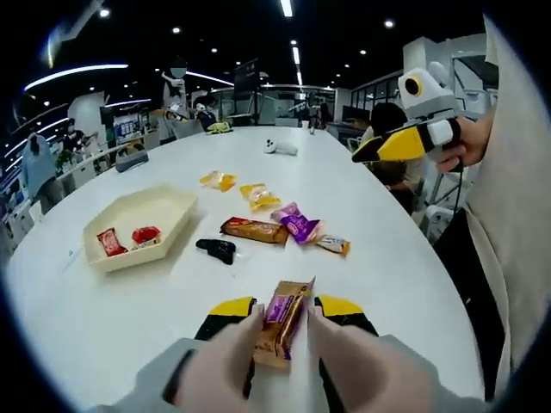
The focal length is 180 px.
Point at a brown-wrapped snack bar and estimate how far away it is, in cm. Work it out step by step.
Position in the image: (261, 231)
Opposite edges: (222, 225), (287, 235)
Span in the image = sqrt((287 - 222)^2 + (235 - 225)^2) = 66 px
Physical span: about 8.6 cm
Distance from the camera = focal length * physical span / span in the image = 180 * 8.6 / 66 = 23.5 cm
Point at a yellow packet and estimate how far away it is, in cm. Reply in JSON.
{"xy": [217, 180], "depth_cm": 35.7}
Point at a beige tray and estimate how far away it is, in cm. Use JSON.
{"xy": [164, 206], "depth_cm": 28.0}
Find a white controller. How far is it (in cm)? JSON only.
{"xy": [270, 148], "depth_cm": 62.5}
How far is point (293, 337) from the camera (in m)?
0.12
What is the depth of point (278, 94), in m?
4.98
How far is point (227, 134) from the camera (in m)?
1.18
